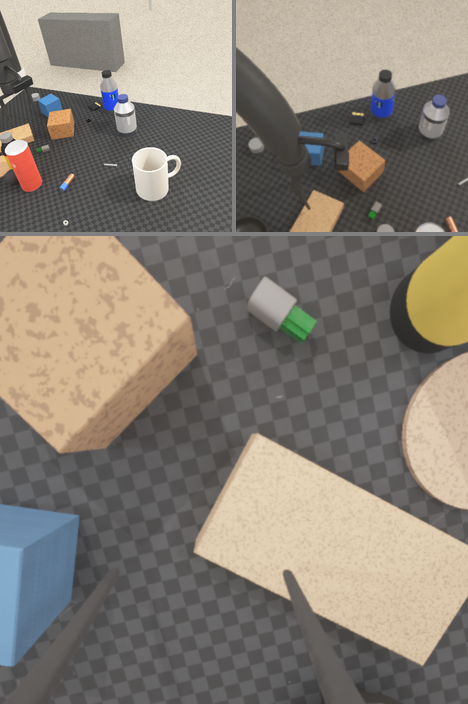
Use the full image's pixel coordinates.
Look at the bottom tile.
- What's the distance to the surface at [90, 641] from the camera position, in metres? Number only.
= 0.182
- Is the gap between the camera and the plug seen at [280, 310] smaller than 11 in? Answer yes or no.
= yes
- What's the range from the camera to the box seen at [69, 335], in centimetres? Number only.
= 11.1
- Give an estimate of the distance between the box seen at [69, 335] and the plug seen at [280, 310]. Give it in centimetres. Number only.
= 10.2
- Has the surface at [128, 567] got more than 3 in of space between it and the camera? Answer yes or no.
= yes
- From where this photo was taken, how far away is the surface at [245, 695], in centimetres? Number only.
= 19.4
